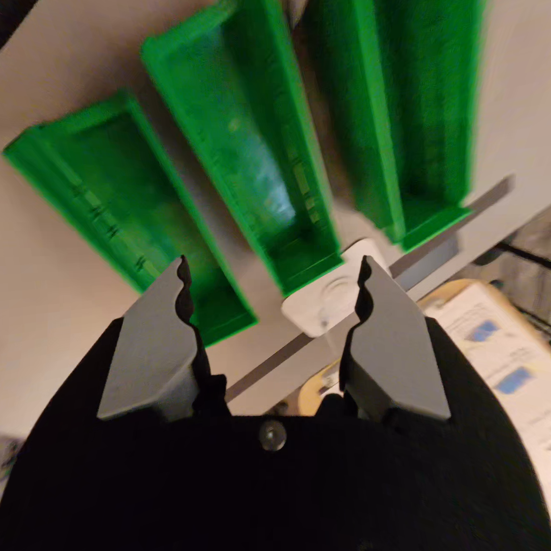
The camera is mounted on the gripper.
> How far into the scene is the pale table seen at (x=53, y=74), counting from the camera?
around 22.5 cm
> Would you say pixel (x=205, y=355) or pixel (x=507, y=312) is farther from the camera?
pixel (x=507, y=312)
> From where this photo was taken, how far away is pixel (x=496, y=192)?
around 48.9 cm
